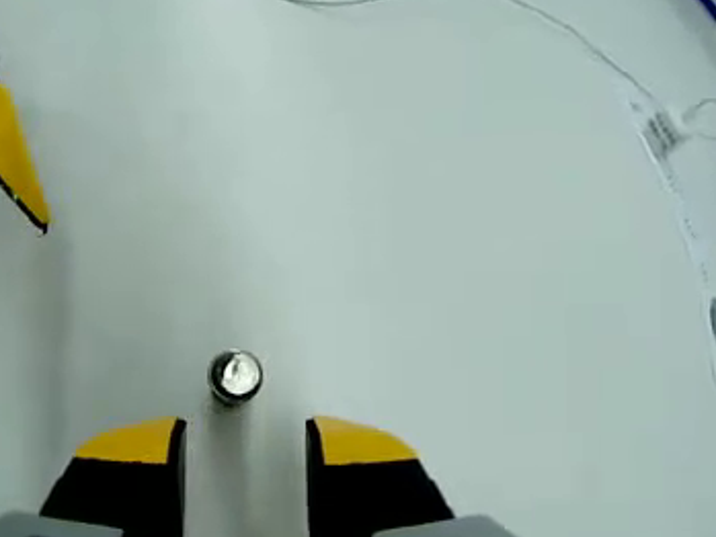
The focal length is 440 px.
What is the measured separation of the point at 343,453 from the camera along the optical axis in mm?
81

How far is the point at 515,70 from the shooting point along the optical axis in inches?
11.54

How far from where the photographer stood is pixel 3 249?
0.484 feet

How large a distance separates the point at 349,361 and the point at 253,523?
79 mm

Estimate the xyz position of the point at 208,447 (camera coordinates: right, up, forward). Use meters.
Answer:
(-0.054, -0.072, 0.152)

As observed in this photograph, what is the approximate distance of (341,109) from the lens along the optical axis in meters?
0.23

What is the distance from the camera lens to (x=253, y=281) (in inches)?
7.11

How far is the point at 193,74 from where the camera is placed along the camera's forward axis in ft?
0.69

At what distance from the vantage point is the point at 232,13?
236 millimetres

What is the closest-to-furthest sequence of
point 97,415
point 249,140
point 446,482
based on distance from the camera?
1. point 97,415
2. point 446,482
3. point 249,140

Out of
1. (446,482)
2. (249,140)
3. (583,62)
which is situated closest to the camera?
(446,482)

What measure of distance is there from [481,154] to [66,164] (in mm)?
229

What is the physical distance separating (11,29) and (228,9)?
0.507 feet

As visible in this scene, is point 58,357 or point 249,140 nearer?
point 58,357

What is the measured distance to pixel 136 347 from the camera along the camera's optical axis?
6.15 inches

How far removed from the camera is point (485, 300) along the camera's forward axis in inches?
8.35

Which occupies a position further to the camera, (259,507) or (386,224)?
(386,224)

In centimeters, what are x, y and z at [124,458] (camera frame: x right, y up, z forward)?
(-4.8, -4.3, 7.8)

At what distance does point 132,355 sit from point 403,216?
141 mm

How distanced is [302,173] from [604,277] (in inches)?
7.80

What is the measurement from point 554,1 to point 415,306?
15.95 inches

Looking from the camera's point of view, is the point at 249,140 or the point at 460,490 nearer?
the point at 460,490

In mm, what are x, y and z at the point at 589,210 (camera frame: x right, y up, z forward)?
(160, 33, 262)
